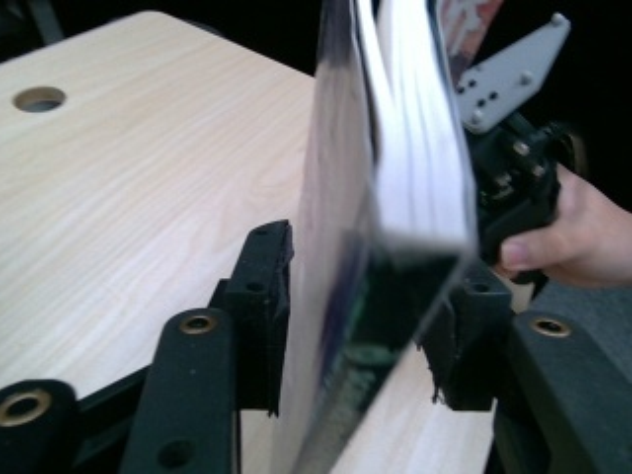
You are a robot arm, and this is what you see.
How far from the camera would you say point x=459, y=429 is? -> Point x=459, y=429 sits about 28.5 cm away.
How far from the camera would you say point x=184, y=210 is? -> Point x=184, y=210 sits about 37.5 cm away.
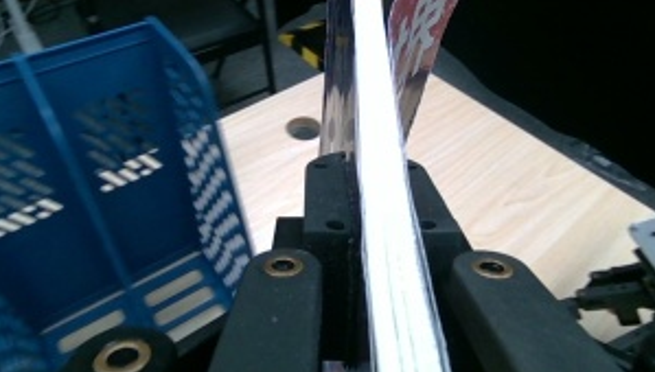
How far from the camera would you say point x=629, y=167 is? -> Point x=629, y=167 sits about 140.6 cm away.
How far from the camera would you say point x=222, y=305 is? -> Point x=222, y=305 sits about 47.1 cm away.
